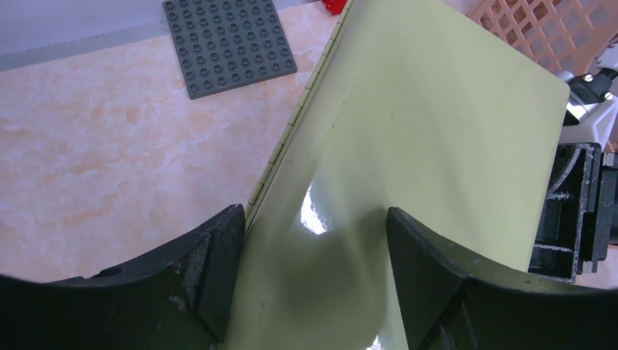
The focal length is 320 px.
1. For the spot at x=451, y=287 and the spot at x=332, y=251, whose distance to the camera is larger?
The spot at x=332, y=251
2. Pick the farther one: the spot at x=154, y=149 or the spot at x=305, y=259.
The spot at x=154, y=149
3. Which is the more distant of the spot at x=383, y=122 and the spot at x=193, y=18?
The spot at x=193, y=18
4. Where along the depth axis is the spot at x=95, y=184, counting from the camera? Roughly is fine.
Around 33 cm
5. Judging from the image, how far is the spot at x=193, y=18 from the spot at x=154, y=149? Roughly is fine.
Around 16 cm
